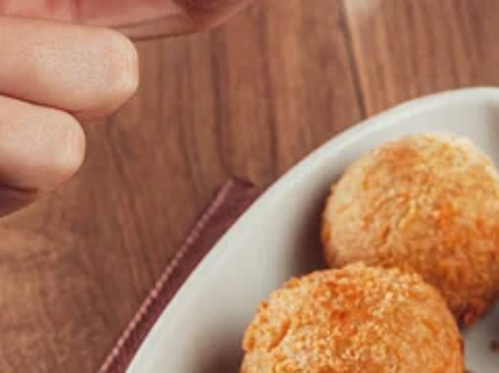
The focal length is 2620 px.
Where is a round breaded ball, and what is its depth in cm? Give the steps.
Location: (357, 351)
Edges: (245, 336), (462, 365)
Size in pixels = √((462 − 245)² + (365 − 336)²) = 219 px
Real size ≈ 4.7 cm
Depth = focal length × real size ÷ size in pixels = 2620 × 4.7 ÷ 219 = 56.2 cm
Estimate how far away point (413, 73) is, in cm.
66.4
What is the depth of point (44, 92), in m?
0.57
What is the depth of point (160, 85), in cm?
66.6
